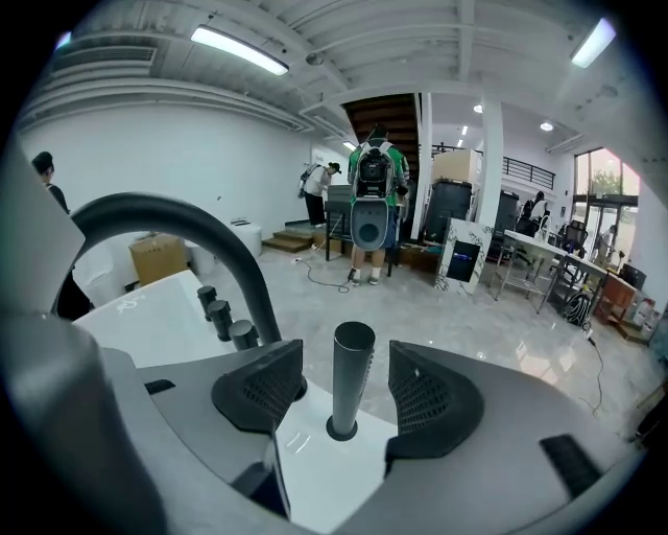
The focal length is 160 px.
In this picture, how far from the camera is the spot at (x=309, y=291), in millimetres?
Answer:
Maybe 1585 mm.
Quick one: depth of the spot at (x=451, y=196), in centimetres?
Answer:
Roughly 183.5 cm from the viewpoint.
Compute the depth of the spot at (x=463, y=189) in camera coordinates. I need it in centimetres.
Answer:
172.1 cm, roughly.
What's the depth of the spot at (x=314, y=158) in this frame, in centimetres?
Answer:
It's about 373.7 cm away.
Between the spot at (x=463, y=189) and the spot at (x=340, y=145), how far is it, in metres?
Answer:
The distance is about 4.411 m.
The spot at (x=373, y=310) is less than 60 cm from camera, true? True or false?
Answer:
False.
